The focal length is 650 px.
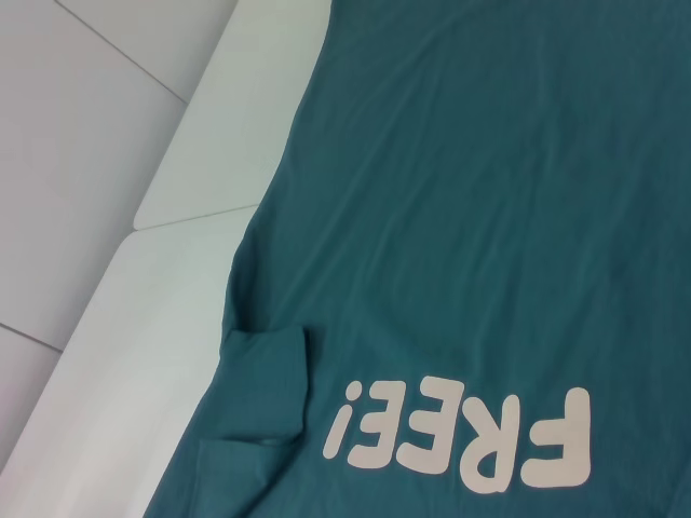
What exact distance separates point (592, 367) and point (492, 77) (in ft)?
0.84

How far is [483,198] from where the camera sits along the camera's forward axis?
431 mm

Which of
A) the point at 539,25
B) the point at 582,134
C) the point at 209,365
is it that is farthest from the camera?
the point at 209,365

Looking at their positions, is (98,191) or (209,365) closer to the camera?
(209,365)

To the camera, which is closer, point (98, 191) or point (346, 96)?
point (346, 96)

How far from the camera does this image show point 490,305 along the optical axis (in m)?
0.38

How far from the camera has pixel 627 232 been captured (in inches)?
13.54

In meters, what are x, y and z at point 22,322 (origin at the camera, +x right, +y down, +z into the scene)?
(-0.411, 0.075, 0.824)

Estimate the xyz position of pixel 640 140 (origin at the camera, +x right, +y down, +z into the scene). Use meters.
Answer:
(0.162, -0.068, 0.369)

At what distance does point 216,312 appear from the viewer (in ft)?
1.96

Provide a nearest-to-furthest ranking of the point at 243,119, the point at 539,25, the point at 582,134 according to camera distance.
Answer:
the point at 582,134, the point at 539,25, the point at 243,119

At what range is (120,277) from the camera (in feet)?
2.62

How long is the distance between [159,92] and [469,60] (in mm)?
594

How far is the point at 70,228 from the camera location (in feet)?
2.85

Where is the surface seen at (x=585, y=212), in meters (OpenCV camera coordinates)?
(0.132, -0.028, 0.370)

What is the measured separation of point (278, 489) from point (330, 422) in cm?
5.5

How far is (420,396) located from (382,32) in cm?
40.5

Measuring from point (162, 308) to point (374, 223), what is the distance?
0.29m

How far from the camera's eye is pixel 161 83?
3.211 ft

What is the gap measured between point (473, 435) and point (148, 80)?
798 millimetres

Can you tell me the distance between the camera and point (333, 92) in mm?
654

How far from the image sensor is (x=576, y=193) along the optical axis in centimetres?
38.0

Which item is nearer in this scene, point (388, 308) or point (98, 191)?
point (388, 308)
